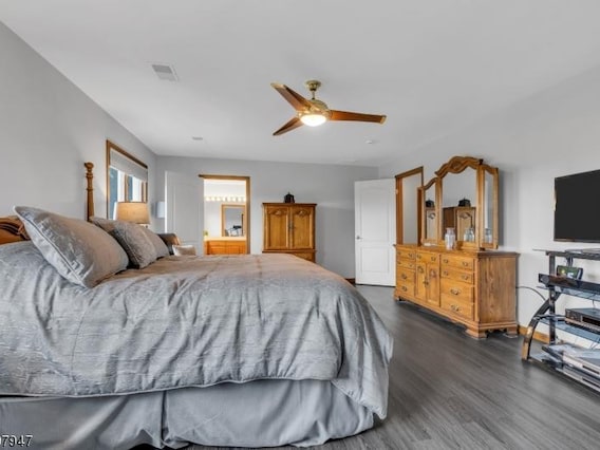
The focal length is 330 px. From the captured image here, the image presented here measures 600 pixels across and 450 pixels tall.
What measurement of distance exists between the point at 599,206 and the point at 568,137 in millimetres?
823

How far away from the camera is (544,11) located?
1920mm

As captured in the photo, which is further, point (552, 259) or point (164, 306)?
point (552, 259)

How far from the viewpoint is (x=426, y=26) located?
2099 mm

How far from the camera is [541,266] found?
10.1ft

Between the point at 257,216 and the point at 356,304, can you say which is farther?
the point at 257,216

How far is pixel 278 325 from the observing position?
1592 mm

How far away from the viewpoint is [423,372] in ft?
7.97

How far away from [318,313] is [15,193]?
2259mm

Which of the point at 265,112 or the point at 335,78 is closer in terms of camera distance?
the point at 335,78

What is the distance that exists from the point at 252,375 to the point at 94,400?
0.73 metres

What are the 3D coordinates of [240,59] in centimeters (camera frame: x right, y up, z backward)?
(-45, 127, -256)

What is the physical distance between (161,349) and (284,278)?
2.17ft

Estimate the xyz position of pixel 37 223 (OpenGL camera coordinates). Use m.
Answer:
(-1.24, 0.01, -1.63)

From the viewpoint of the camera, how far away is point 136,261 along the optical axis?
2.38 meters

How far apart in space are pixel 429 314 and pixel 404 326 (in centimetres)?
76

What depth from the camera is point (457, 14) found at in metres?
1.96

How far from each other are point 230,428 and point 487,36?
2.81m

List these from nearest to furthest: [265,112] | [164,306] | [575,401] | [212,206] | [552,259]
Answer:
[164,306], [575,401], [552,259], [265,112], [212,206]

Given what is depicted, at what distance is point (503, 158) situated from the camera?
3.54 meters

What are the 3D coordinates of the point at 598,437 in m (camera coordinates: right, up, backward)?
(1.53, -1.09, -1.64)

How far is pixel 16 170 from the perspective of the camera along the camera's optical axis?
2.36m

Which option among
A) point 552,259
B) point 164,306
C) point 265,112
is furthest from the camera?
point 265,112
